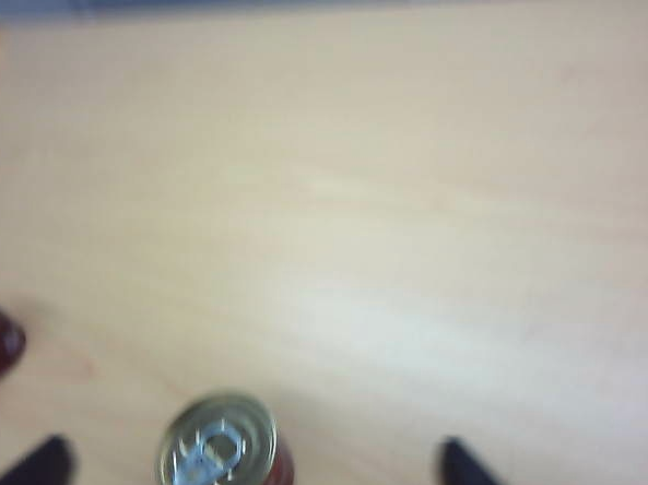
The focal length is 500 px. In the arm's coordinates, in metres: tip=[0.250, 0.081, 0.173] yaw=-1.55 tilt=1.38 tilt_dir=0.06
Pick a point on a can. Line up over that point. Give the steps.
Can: at (224, 459)
Where the gripper would land: below the image
Gap right in the image ≈ -0.047 m
Gap up in the image ≈ 0.054 m
Image right, in the arm's axes = (cos(yaw), sin(yaw)) = (cos(-1.55), sin(-1.55)) = (0.021, -1.000)
Image up, in the arm's axes = (-sin(yaw), cos(yaw)) = (1.000, 0.021)
Move = gap right × image right + gap up × image up = -0.047 × (0.021, -1.000) + 0.054 × (1.000, 0.021) = (0.053, 0.048) m
Goal = tip + move = (0.250, 0.081) + (0.053, 0.048) = (0.303, 0.129) m
Length of the move = √(0.053² + 0.048²) = 0.072 m
Already lined up (within 0.02 m)? 0.072 ≥ 0.02, so no
